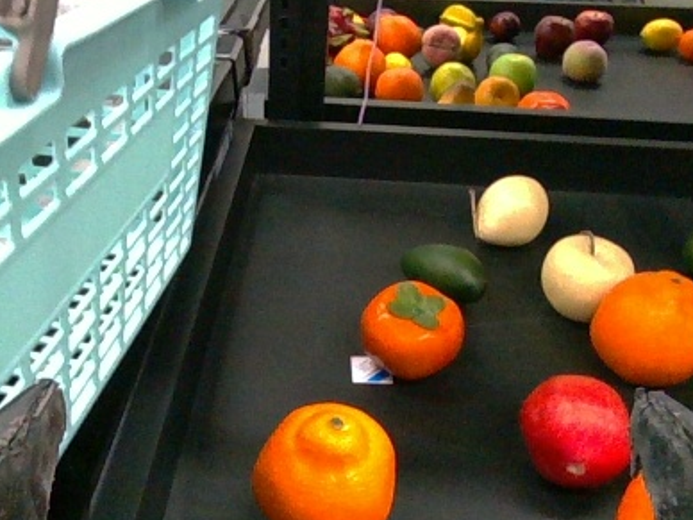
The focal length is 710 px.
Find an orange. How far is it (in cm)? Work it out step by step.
Location: (325, 465)
Opposite edges: (252, 478), (395, 478)
Size in pixels = 395 − 252 = 143 px
Physical size ≈ 9.4 cm
Depth = focal length × physical size / size in pixels = 710 × 9.4 / 143 = 46.7 cm
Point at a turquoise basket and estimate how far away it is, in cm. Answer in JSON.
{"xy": [0, 261], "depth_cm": 24.9}
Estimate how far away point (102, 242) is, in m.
0.34
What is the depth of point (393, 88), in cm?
100.7
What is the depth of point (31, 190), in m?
0.25
